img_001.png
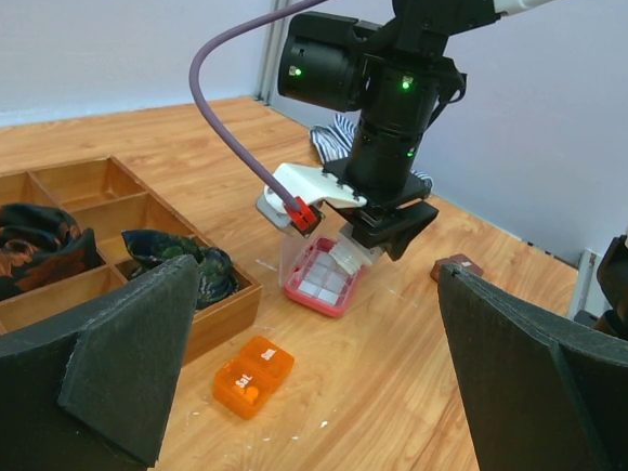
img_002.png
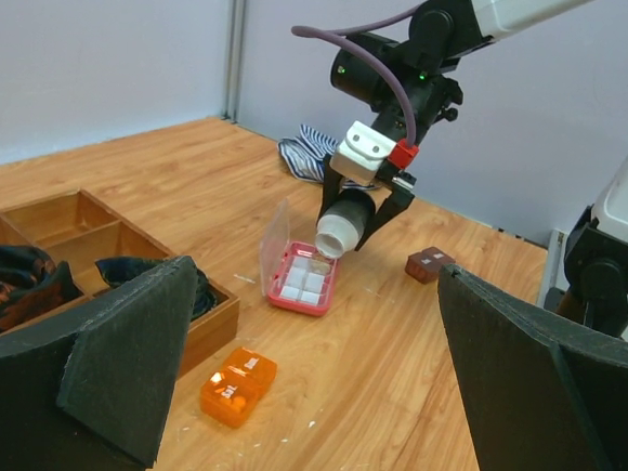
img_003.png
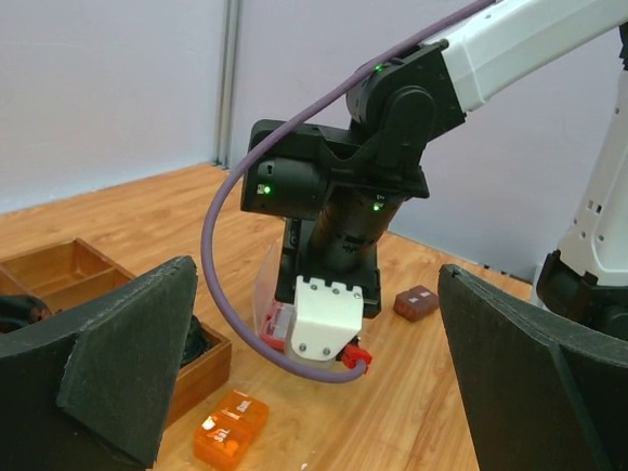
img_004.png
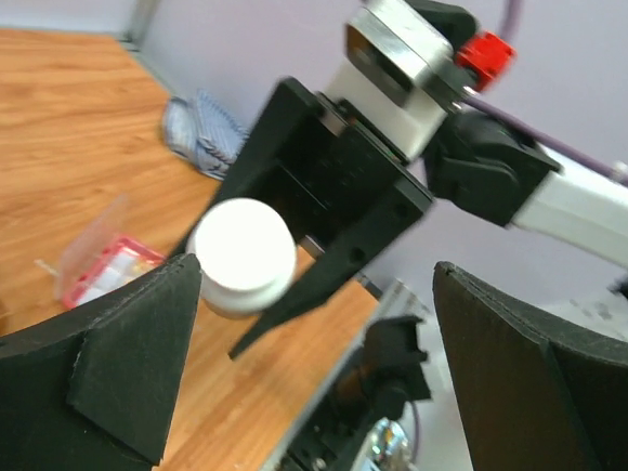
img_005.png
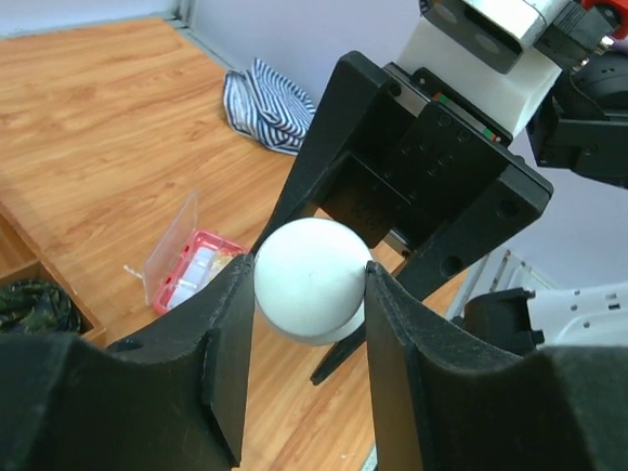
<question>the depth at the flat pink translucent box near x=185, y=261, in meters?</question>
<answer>approximately 0.455m</answer>
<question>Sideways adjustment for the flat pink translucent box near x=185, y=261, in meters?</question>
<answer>left 0.144m</answer>
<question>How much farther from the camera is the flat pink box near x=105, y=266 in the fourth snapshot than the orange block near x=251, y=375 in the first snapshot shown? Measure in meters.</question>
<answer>0.140m</answer>
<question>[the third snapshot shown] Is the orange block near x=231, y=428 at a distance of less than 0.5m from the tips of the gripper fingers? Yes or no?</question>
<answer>yes</answer>
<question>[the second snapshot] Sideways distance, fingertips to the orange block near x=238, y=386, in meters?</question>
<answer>left 0.060m</answer>
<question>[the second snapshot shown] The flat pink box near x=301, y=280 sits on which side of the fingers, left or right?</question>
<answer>left</answer>
